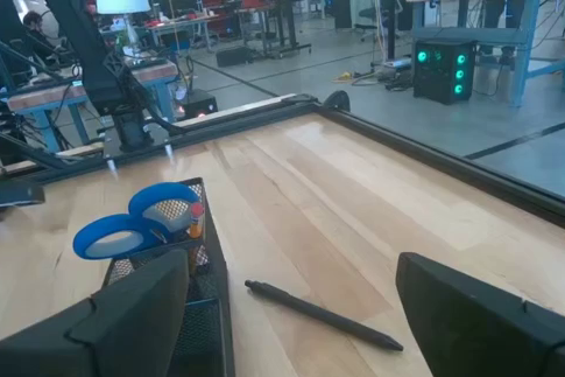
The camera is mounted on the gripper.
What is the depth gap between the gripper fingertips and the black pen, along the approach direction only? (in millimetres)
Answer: ~160 mm.
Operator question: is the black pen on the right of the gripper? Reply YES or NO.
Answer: YES.
